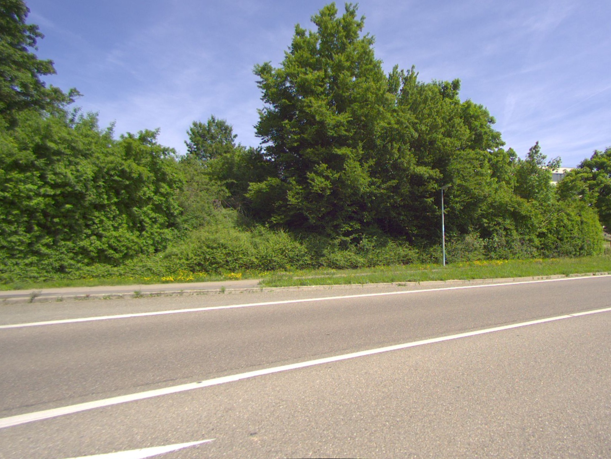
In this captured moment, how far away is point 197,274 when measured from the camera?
1315cm

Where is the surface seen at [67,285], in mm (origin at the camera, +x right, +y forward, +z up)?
(-6490, 10689, -1479)

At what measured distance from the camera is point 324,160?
1904 cm

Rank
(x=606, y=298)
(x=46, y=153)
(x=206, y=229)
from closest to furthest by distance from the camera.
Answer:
(x=606, y=298) → (x=46, y=153) → (x=206, y=229)

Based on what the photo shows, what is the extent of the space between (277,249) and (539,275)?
1042 centimetres

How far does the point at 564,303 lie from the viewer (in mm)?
7705

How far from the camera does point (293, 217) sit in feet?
60.0

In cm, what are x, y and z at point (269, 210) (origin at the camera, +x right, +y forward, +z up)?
(-172, 1862, 91)

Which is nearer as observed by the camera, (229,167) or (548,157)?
(229,167)

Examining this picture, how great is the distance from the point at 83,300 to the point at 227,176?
13311 millimetres

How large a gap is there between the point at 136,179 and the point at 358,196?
9.69m

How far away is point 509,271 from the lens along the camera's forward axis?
13551 millimetres

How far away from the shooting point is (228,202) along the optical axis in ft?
63.8

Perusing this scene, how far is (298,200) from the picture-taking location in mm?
16748

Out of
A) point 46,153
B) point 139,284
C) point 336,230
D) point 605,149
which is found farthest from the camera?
point 605,149

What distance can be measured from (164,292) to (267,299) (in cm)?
286

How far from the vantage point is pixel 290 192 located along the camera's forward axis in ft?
54.8

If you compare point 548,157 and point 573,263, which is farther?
point 548,157

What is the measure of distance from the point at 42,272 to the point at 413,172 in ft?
54.3

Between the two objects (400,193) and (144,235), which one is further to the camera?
(400,193)

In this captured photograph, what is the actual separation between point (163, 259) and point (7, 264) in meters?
4.26

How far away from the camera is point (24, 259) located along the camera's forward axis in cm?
1164

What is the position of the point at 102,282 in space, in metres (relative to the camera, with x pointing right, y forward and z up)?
(-6.11, 11.79, -1.53)
